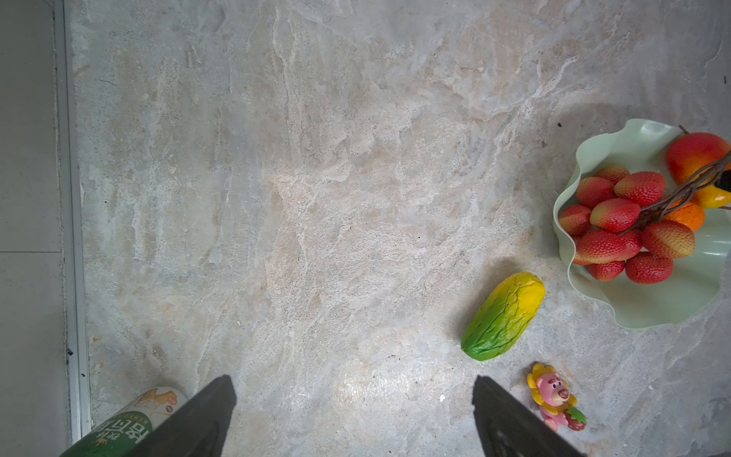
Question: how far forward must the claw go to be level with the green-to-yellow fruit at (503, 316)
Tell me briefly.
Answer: Still 0.169 m.

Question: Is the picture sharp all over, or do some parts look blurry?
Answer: Mostly sharp, but the gripper tips are blurry

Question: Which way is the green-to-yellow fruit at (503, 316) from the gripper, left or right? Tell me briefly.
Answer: Right.

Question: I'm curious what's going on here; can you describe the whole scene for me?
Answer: A camera looks down on a grey and beige marbled surface, with two dark gripper tips poking in from the bottom edge. On the right there's a pale green wavy-edged bowl holding bumpy red fruits and other red, orange and yellow ones, with a green and yellow fruit-like object and a small pink figurine nearby. A green container with a lighter end sits in the lower left corner, and a metallic-looking strip runs down the left side.

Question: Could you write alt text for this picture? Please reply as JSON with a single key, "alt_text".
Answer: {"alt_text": "Top-down view of a grey marbled surface with a wavy-edged bowl of fruit, a green and yellow fruit-like object, a small pink figurine and a green container, with dark gripper tips at the bottom edge."}

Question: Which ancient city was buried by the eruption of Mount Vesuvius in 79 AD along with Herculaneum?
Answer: Pompeii

